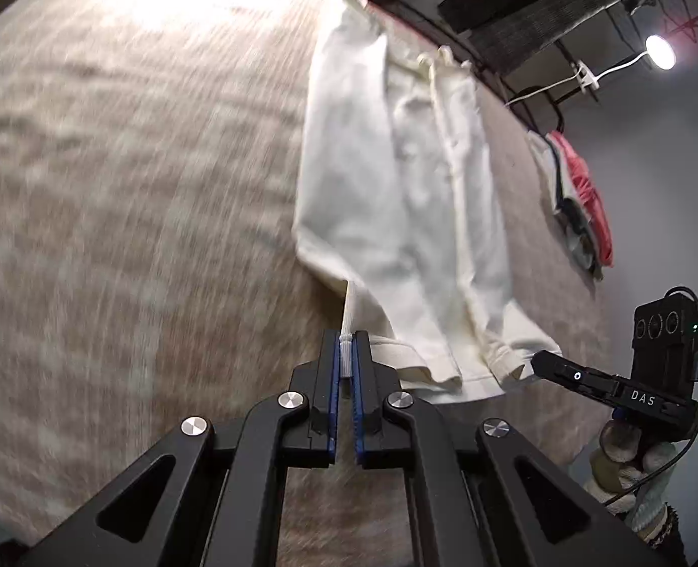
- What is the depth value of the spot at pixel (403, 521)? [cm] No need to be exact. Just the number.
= 15
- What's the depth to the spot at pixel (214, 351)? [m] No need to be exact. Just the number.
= 0.13
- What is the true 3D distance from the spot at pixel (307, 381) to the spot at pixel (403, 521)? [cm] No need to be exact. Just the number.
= 14
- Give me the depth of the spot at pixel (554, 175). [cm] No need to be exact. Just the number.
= 44
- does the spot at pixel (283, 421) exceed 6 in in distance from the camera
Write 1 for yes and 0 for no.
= 0
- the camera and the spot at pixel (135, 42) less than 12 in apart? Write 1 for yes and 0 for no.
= 1
